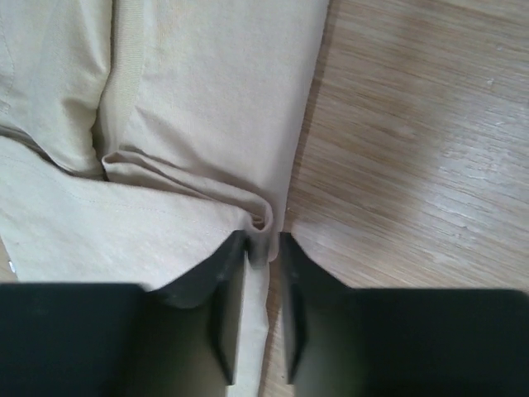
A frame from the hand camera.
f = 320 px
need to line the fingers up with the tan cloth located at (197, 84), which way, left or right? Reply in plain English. Relative to my fingers, the tan cloth located at (197, 84) is on my left.
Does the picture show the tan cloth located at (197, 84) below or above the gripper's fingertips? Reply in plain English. The tan cloth located at (197, 84) appears above the gripper's fingertips in the picture.
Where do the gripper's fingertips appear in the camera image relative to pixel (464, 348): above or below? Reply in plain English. The gripper's fingertips appear above pixel (464, 348) in the camera image.
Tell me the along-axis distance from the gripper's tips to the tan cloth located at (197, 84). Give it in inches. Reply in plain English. Measured along the approach axis, the fingertips are short of the tan cloth located at (197, 84) by 2.0 inches.
